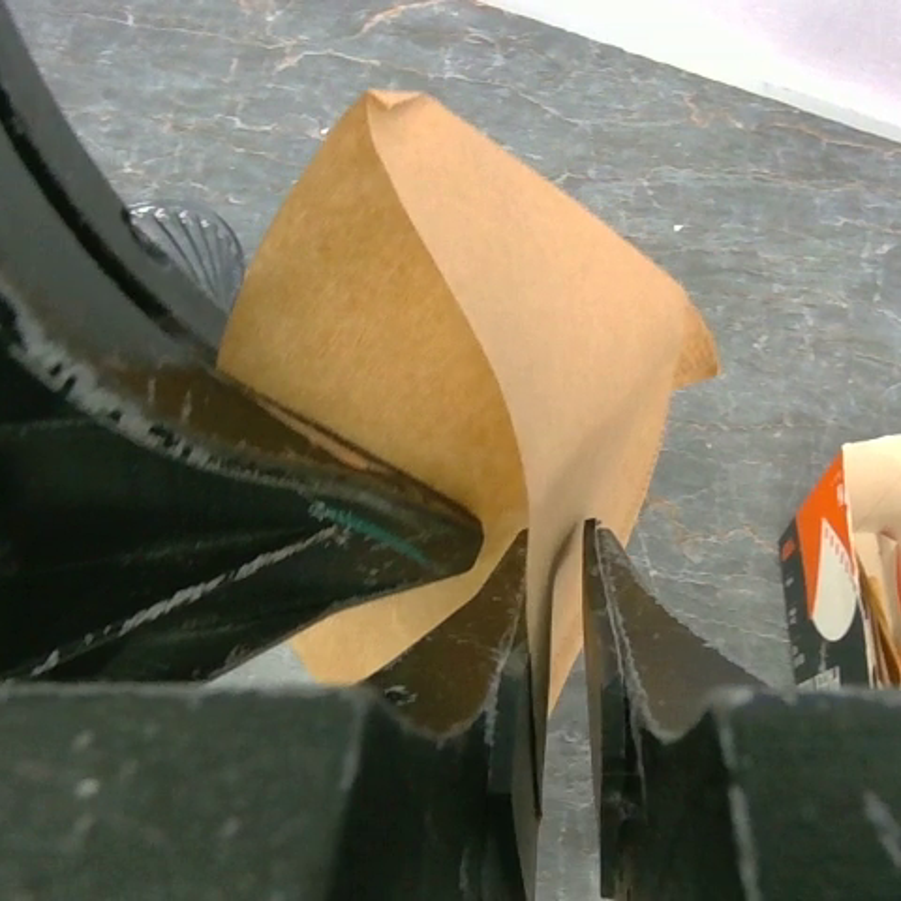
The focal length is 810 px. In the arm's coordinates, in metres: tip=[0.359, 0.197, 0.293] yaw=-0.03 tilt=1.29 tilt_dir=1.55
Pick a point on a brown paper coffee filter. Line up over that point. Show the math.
Brown paper coffee filter: pixel (458, 323)
Going straight down, the gripper lands at: (565, 544)
Gap right in the picture ≈ -0.014 m
Gap up in the picture ≈ 0.023 m
Picture right, in the arm's axes = (cos(yaw), sin(yaw)) = (cos(-0.03), sin(-0.03)) = (1.000, -0.030)
Picture up, in the arm's axes = (-sin(yaw), cos(yaw)) = (0.030, 1.000)
Move = gap right × picture right + gap up × picture up = -0.014 × (1.000, -0.030) + 0.023 × (0.030, 1.000) = (-0.013, 0.023) m
Target = tip + move = (0.359, 0.197) + (-0.013, 0.023) = (0.346, 0.220) m
Distance to move = √((-0.013)² + 0.023²) = 0.026 m
Lined up to begin with (within 0.02 m)? 0.026 ≥ 0.02, so no
